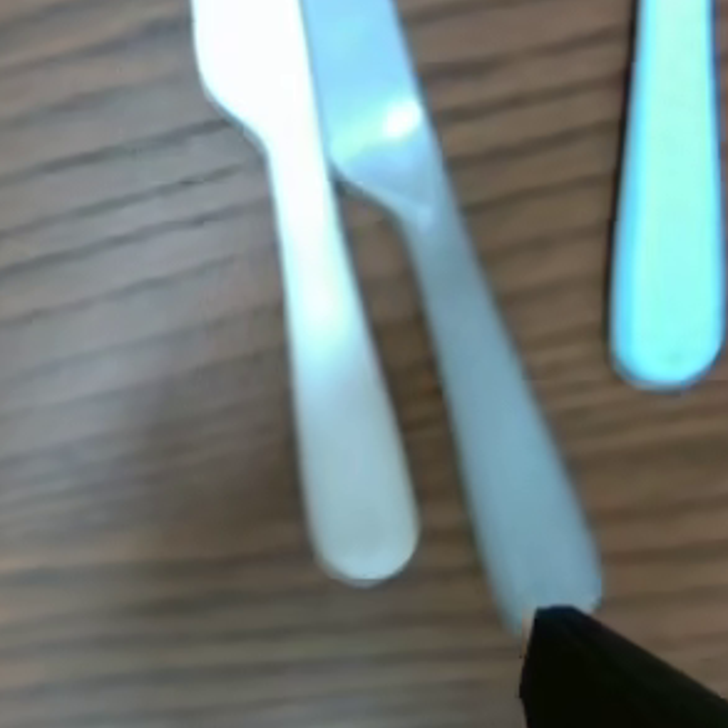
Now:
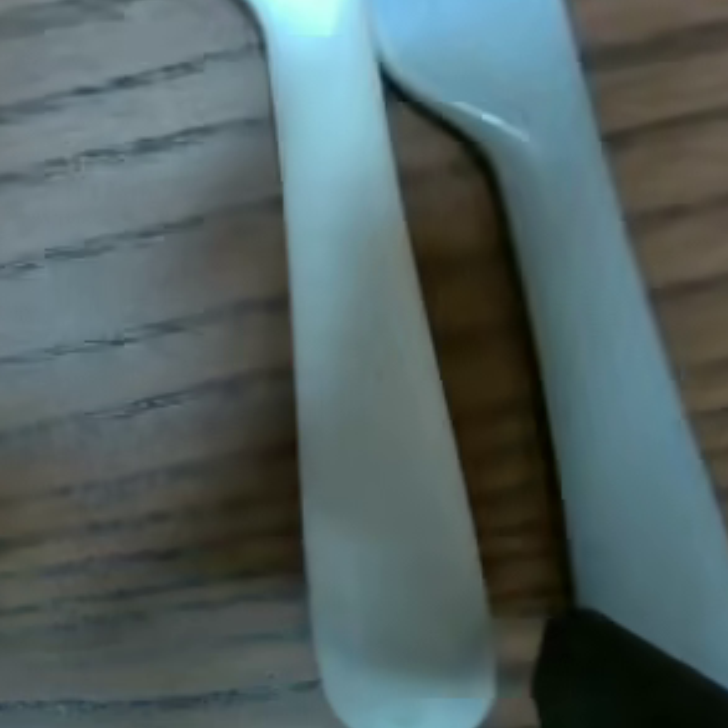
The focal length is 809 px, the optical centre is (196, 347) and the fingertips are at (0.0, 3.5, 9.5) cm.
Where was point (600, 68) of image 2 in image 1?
[458, 169]
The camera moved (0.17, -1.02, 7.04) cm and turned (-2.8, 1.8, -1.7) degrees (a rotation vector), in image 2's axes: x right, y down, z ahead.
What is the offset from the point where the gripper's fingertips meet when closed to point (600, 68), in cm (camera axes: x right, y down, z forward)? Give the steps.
Match in image 1: (458, 169)
Lens distortion: small
With the camera's turn undone = (458, 169) rotated by (2.8, -1.8, 1.7) degrees = (439, 137)
Disparity in x = 439 - 600 = -161 px
Pixels from centre = 439 - 196 = 243 px
Depth = (focal length * move right - pixels from centre * move ahead) / disparity = (809 * 0.17 - 243 * 7.04) / (-161) = (137.53 - 1710.72) / (-161) = -1573.19 / (-161) = 9.8 cm
Right of the camera = (x - centre x) * depth / focal length = (600 - 196) * 9.8 / 809 = 4.9 cm
Down from the camera = (y - centre y) * depth / focal length = (68 - 347) * 9.8 / 809 = -3.4 cm
Offset = (right, down, depth) - fingertips = (4.9, -3.4, 9.8) - (0.0, 3.5, 9.5) = (4.9, -6.9, 0.3) cm
Between the fingers? no
